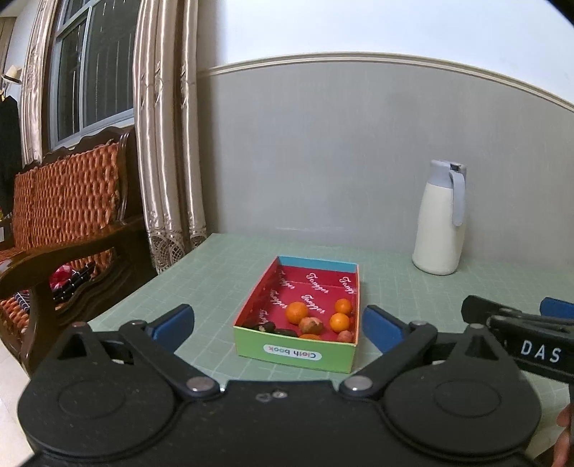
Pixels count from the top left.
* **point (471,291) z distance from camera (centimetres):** 48.2
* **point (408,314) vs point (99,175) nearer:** point (408,314)
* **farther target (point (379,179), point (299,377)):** point (379,179)
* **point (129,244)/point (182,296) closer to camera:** point (182,296)
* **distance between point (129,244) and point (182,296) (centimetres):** 41.5
